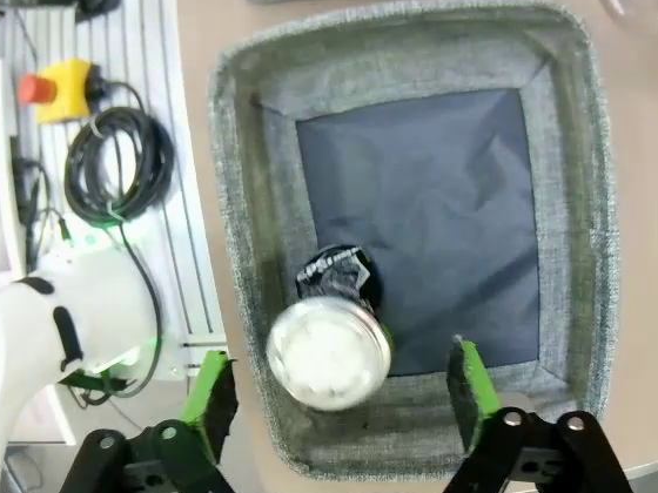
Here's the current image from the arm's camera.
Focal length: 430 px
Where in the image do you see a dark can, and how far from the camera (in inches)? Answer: (x=328, y=350), 7.5 inches
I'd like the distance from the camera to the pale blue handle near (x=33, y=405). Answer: not in frame
